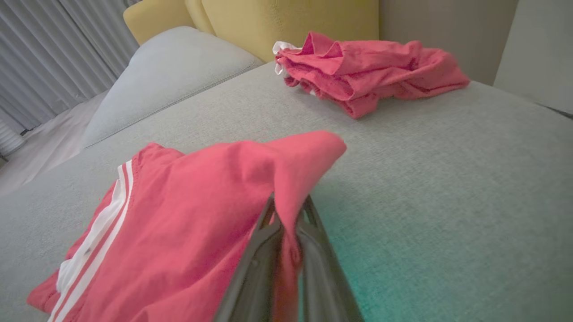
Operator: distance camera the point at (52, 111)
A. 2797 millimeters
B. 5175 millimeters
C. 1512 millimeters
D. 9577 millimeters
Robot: A.
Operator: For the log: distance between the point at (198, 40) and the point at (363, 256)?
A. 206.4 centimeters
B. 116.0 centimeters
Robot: B.
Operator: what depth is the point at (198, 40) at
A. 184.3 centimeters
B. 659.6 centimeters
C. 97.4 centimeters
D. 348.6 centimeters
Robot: C.
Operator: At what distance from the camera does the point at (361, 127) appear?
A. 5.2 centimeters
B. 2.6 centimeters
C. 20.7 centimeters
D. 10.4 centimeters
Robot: C.
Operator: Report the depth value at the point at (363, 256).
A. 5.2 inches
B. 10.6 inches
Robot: A.
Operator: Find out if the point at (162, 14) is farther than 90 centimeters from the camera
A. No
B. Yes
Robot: B.
